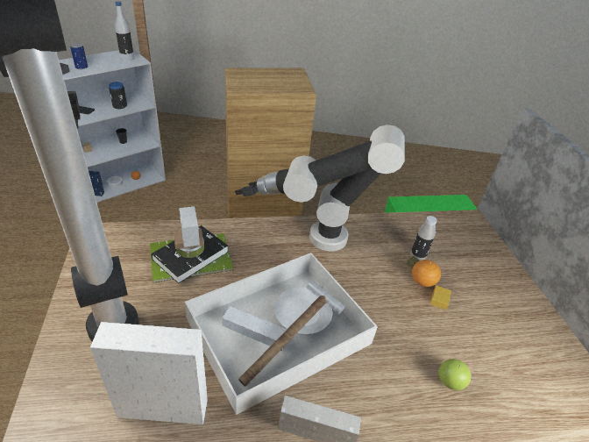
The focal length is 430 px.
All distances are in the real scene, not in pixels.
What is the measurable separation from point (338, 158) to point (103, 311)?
0.73m

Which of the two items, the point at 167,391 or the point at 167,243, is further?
the point at 167,243

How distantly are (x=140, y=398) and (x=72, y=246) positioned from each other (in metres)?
0.35

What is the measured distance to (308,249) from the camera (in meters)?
1.42

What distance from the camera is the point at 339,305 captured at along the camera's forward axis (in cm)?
113.5

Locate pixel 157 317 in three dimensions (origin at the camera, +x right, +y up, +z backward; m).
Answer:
(-0.374, -0.265, -1.159)

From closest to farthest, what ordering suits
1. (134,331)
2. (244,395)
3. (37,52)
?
1. (37,52)
2. (134,331)
3. (244,395)

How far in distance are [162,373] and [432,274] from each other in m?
0.82

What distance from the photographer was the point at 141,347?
0.78 metres

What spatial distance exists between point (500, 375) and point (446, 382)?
0.17 m

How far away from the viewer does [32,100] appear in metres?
0.65

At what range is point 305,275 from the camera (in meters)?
1.32

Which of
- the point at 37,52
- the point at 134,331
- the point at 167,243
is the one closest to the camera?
the point at 37,52

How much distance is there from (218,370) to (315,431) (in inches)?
10.02

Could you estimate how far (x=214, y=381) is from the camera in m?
1.03

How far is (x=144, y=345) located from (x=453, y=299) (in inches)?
35.86

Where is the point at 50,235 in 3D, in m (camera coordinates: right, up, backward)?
(-1.418, -0.085, -2.429)

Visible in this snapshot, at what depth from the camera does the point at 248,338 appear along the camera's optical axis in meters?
1.14

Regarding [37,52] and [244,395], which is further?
[244,395]

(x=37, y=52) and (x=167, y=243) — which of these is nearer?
(x=37, y=52)

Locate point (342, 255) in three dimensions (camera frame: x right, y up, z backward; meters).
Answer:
(0.153, -0.112, -1.411)

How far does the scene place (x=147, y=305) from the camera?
3.894 ft

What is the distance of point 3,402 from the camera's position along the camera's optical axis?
5.511 ft
